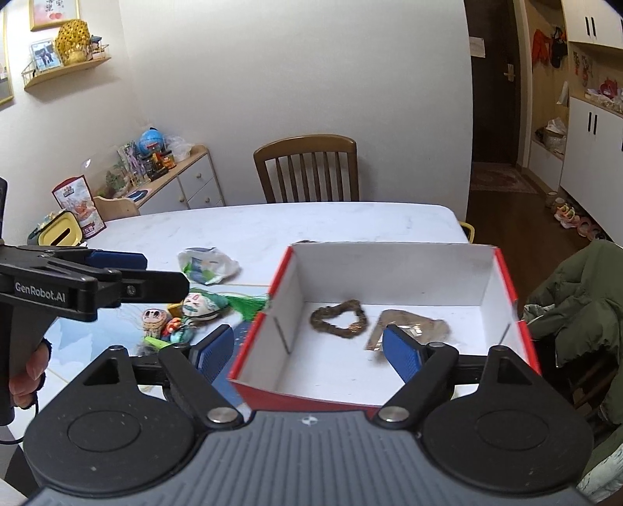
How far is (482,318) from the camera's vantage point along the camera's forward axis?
0.36 metres

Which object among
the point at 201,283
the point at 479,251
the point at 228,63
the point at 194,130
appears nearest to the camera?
the point at 479,251

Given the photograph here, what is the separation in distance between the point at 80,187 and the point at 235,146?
786mm

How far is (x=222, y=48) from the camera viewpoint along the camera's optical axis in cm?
102.7

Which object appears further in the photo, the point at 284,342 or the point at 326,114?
the point at 326,114

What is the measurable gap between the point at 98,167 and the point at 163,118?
493 millimetres

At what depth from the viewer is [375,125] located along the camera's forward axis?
1167 millimetres

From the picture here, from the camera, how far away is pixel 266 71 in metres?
1.09

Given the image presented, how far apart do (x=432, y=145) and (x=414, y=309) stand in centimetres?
105.0

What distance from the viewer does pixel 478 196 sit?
81.29 inches

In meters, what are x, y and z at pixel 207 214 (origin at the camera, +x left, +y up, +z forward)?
(0.281, 0.127, 0.773)

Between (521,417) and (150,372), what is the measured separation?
4.09 inches

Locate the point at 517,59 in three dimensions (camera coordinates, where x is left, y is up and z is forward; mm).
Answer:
(-2009, 1925, 1735)

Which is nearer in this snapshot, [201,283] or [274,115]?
[201,283]

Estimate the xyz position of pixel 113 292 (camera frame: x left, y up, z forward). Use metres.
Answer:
(0.097, -0.016, 0.121)

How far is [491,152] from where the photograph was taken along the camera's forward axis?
2405 millimetres

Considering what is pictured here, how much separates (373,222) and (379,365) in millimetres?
342

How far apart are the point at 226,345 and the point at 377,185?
1.34 metres

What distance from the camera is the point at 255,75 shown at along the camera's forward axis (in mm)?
1101

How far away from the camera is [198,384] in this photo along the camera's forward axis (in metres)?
0.07

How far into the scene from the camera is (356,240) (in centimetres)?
56.3

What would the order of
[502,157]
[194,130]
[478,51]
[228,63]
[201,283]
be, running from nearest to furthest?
[201,283]
[228,63]
[194,130]
[478,51]
[502,157]
